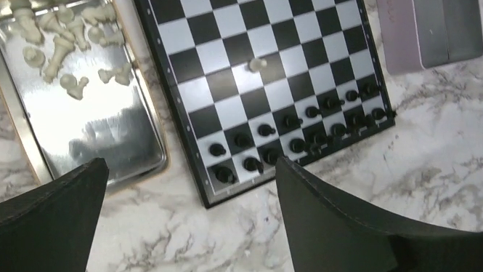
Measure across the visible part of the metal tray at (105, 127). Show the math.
True size ≈ 13.4 cm
Opposite edges: (9, 113), (136, 62)
Size in pixels = sqrt((136 - 9)^2 + (113 - 62)^2) = 137 px
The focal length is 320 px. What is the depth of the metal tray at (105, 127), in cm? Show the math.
Distance = focal length * true size / size in pixels = 320 * 13.4 / 137 = 31.3 cm
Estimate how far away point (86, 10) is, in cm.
31.1
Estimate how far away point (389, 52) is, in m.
0.43
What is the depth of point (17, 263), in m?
0.08
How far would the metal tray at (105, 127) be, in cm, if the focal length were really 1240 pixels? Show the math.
Distance = focal length * true size / size in pixels = 1240 * 13.4 / 137 = 121.3 cm
